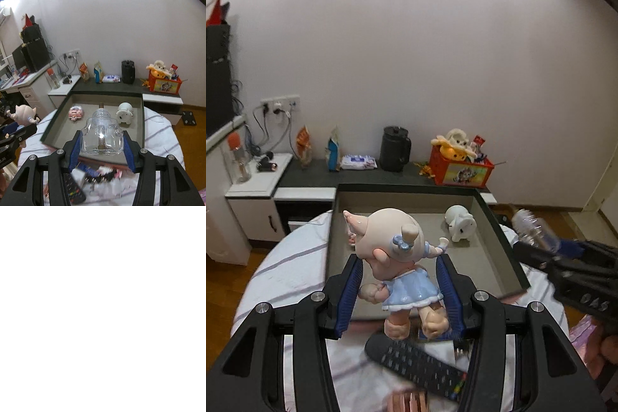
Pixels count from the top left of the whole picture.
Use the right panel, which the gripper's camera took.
Prompt: Can you tell how far the black remote control @ (417, 364) is from the camera? Round it.
Response: ~16 centimeters

Prompt: Can you tell how far the grey tray @ (484, 253) is from the camera? Round it.
Response: ~34 centimeters

Prompt: Can you tell how far the black kettle @ (394, 148) is from the camera? Round it.
Response: ~96 centimeters

Prompt: Can you tell how far the orange toy box @ (461, 168) is from the camera? Round it.
Response: ~100 centimeters

Prompt: Can you tell how far the bottle @ (533, 230) is from the camera? Round it.
Response: ~17 centimeters

Prompt: Can you tell how far the point at (494, 69) is from the camera? Round it.
Response: ~86 centimeters

Prompt: So how much further back is the point at (458, 366) than the point at (453, 273), then? Round it.
Response: ~9 centimeters

Prompt: Of the two, the point at (294, 317) and the point at (470, 295), which is closest to the camera?
Response: the point at (294, 317)

